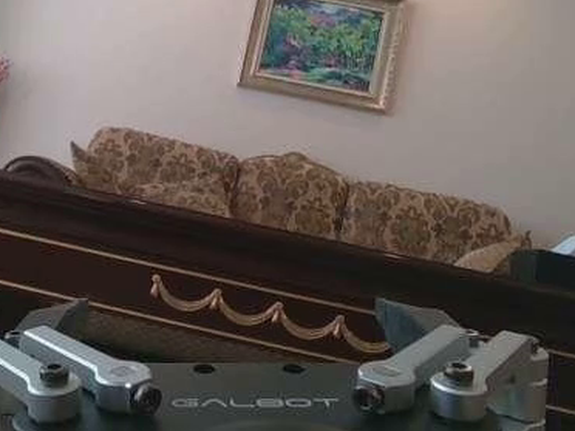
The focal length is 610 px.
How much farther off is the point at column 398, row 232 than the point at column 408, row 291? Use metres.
1.79 m

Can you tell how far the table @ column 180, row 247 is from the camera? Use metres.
1.08 m

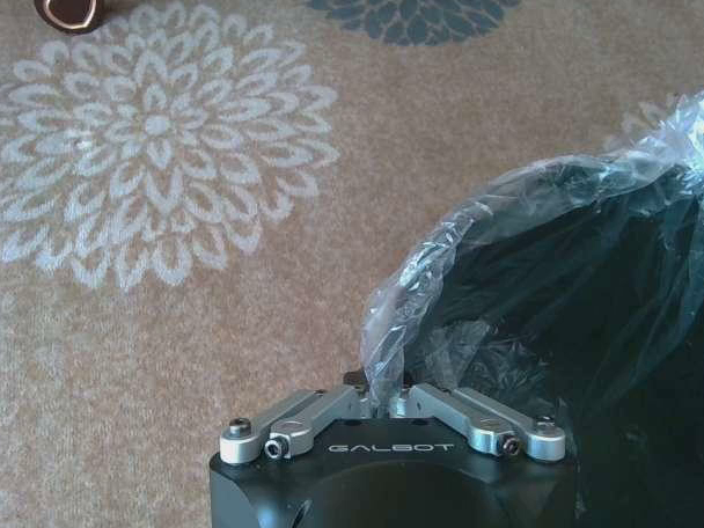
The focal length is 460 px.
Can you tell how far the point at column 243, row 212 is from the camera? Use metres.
0.53 m

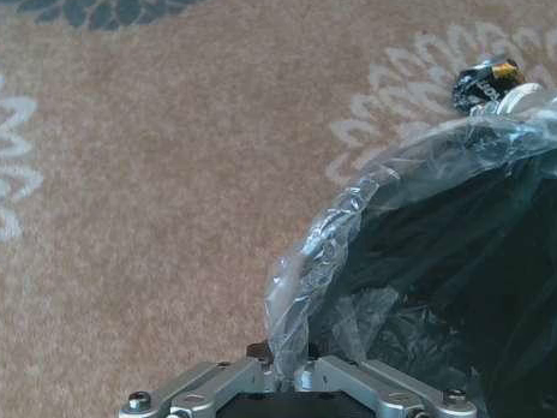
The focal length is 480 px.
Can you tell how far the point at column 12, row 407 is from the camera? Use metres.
0.38 m

